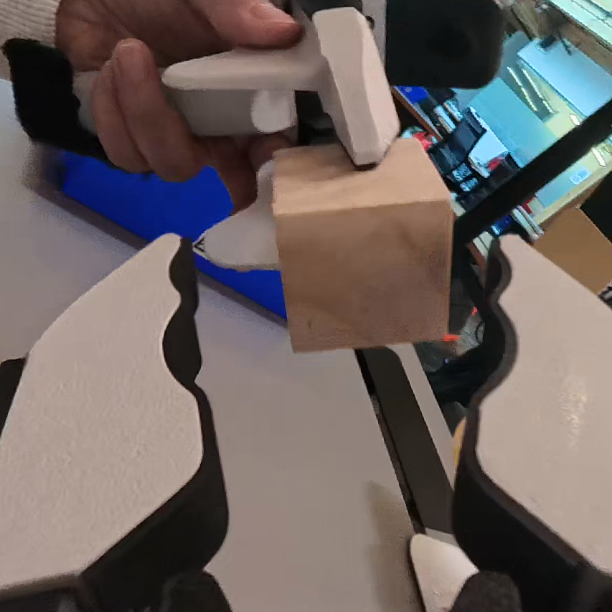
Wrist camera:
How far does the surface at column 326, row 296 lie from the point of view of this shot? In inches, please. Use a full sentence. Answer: As far as I can tell, the surface at column 326, row 296 is 5.2 inches from the camera.
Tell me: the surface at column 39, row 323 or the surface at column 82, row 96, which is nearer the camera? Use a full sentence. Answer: From the camera's viewpoint, the closer of the surface at column 39, row 323 and the surface at column 82, row 96 is the surface at column 82, row 96.
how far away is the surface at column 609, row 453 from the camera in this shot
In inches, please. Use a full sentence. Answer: The estimated depth of the surface at column 609, row 453 from the camera is 2.9 inches.
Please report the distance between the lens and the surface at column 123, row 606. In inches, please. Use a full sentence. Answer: Along the camera's viewing axis, the surface at column 123, row 606 is 2.8 inches out.
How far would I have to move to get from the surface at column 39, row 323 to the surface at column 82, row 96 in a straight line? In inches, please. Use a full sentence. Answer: The direct distance between the surface at column 39, row 323 and the surface at column 82, row 96 works out to 7.7 inches.
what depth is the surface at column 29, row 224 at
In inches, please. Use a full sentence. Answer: The camera's distance to the surface at column 29, row 224 comes out to 16.2 inches.
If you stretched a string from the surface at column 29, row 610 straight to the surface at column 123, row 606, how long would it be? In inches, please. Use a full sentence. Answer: The distance separating the surface at column 29, row 610 and the surface at column 123, row 606 is roughly 0.4 inches.
